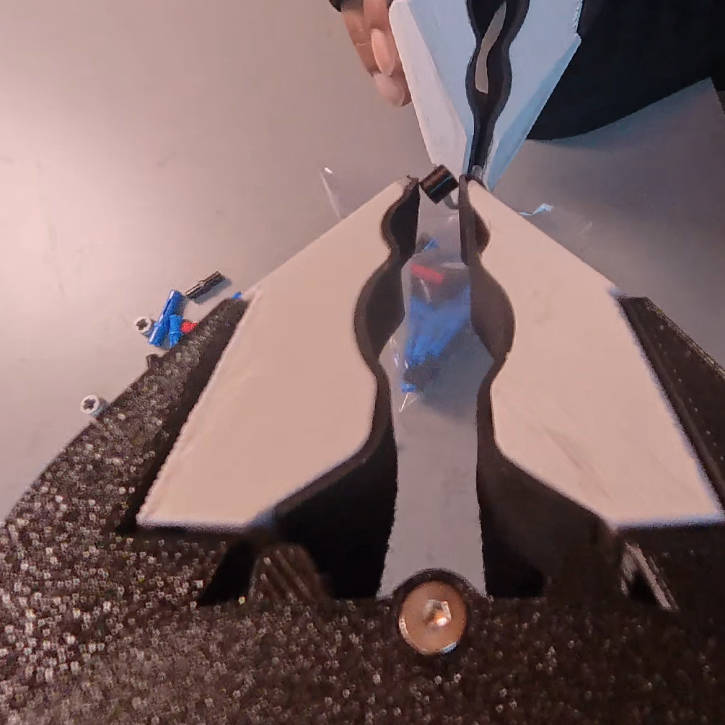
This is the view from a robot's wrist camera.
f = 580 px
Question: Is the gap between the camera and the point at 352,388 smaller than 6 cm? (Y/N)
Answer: N.

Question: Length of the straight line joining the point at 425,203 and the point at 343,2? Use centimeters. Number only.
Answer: 8.8

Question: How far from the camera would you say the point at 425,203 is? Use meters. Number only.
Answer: 0.245

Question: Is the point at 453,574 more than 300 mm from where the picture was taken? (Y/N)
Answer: N.

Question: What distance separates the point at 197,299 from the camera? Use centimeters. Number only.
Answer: 26.2

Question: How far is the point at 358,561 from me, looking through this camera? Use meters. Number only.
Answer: 0.225

